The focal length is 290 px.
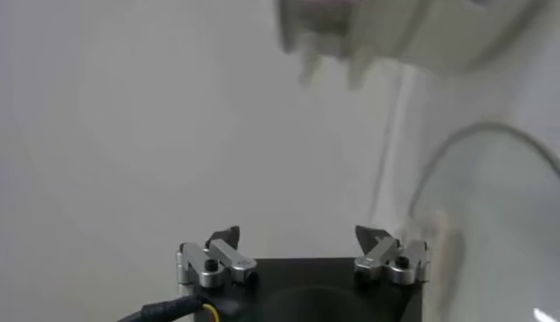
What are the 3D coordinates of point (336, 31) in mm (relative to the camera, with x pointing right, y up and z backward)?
(52, 127, -276)

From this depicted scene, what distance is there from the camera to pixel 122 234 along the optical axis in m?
0.631

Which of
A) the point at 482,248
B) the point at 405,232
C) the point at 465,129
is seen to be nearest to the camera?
the point at 482,248

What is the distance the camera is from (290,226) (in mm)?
643

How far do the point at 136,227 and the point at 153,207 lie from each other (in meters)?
0.065

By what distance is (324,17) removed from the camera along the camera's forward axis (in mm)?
263

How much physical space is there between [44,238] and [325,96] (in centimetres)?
67.9

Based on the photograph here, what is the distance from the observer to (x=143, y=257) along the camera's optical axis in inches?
25.63

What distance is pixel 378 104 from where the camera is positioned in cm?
56.6

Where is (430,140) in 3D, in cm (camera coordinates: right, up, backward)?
(21.9, 3.5, -42.5)

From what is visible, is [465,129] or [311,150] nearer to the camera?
[465,129]

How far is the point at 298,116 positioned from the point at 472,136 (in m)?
0.311

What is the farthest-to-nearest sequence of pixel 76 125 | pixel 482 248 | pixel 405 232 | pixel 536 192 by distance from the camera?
pixel 76 125 > pixel 405 232 > pixel 482 248 > pixel 536 192

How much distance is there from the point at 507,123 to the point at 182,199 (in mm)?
556

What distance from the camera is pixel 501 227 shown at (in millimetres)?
253

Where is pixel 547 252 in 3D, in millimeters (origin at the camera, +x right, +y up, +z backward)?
(192, -64, -206)

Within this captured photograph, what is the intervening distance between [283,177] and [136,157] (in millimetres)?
300

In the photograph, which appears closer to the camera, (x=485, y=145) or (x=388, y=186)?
(x=485, y=145)

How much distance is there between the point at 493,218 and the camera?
26.5 cm

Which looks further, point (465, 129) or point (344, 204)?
point (344, 204)

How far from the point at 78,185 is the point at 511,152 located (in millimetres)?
717

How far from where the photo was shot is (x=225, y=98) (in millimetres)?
544

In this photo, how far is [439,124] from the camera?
40.2cm
